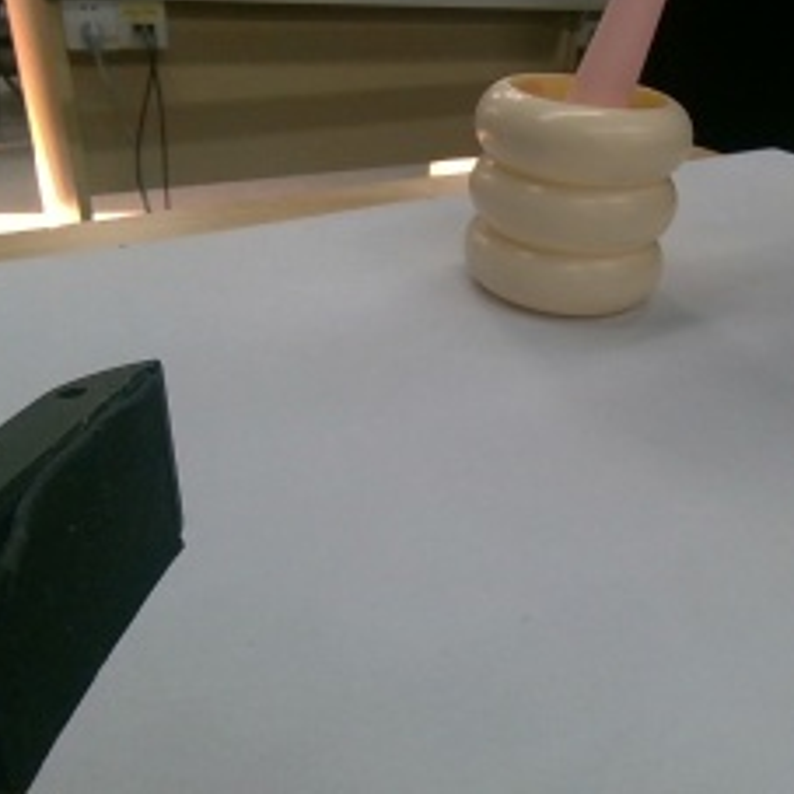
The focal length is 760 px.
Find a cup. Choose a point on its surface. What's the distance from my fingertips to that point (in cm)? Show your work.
Where the fingertips would meet: at (536, 388), depth ≈ 11.2 cm
Cup: at (568, 183), depth ≈ 34.1 cm
Ahead = object depth − fingertip depth = 34.1 − 11.2 = 22.9 cm
Right of the fingertips ≈ 3.5 cm
Down from the fingertips ≈ -8.8 cm
Straight-line distance = √(ahead² + right² + down²) = √(22.9² + 3.5² + (-8.8)²) = 24.8 cm
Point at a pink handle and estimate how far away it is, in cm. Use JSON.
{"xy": [610, 68], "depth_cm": 34.6}
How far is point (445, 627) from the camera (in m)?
0.205
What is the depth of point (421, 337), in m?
0.348
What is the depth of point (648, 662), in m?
0.201
